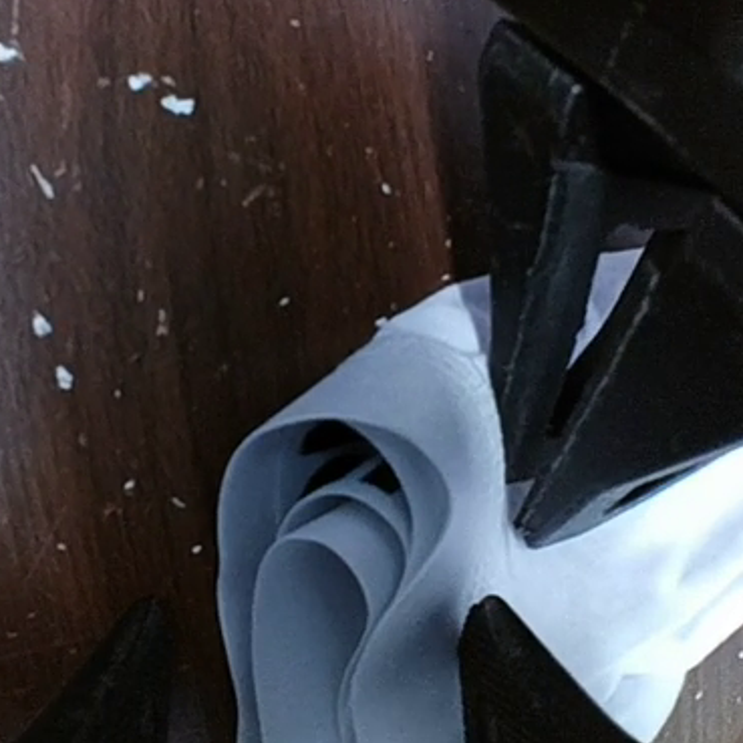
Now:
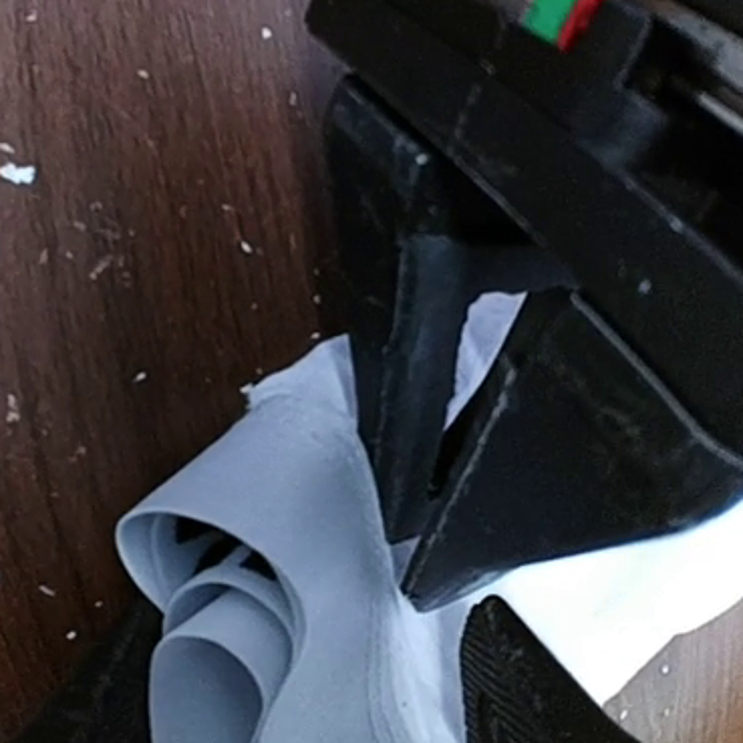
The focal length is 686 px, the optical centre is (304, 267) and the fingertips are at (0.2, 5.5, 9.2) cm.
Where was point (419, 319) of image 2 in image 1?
[564, 240]
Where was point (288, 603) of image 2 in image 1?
[408, 515]
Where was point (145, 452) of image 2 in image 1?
[283, 373]
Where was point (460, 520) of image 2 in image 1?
[588, 437]
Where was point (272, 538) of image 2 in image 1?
[408, 452]
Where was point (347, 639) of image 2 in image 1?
[457, 566]
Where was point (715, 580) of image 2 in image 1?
out of view
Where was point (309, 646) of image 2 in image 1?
[422, 565]
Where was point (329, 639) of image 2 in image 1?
[441, 562]
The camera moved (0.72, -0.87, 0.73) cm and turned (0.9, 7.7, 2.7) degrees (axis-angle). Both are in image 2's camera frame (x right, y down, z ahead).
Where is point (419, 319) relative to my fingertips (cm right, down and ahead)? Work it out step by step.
Match in image 1: (564, 240)
Lens distortion: small
Corrected for the turn = (564, 240) rotated by (-0.9, -7.7, -2.7) degrees = (462, 242)
Disparity in y = 242 - 319 = -77 px
Pixels from centre = 242 - 267 = -25 px
Depth = (focal length · move down - pixels from centre · move ahead) / disparity = (686 · (-0.87) - (-25) · 0.73) / (-77) = (-596.82 - (-18.25)) / (-77) = -578.57 / (-77) = 7.5 cm
Right of the camera = (x - centre x) · depth / focal length = (419 - 304) · 7.5 / 686 = 1.3 cm
Down from the camera = (y - centre y) · depth / focal length = (319 - 267) · 7.5 / 686 = 0.6 cm
From the fingertips = (right, down, depth) - fingertips = (1.3, 0.6, 7.5) - (0.2, 5.5, 9.2) = (1.1, -4.9, -1.7) cm
Between the fingers? no
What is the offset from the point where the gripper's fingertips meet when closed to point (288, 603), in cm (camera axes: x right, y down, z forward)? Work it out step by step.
Match in image 1: (408, 515)
Lens distortion: too large to triangulate
Estimated depth ≈ 8.5 cm
Right of the camera ≈ -0.2 cm
Down from the camera ≈ 4.5 cm
From the fingertips = (right, down, depth) - fingertips = (-0.2, 4.5, 8.5) - (0.2, 5.5, 9.2) = (-0.4, -1.0, -0.7) cm
Between the fingers? maybe
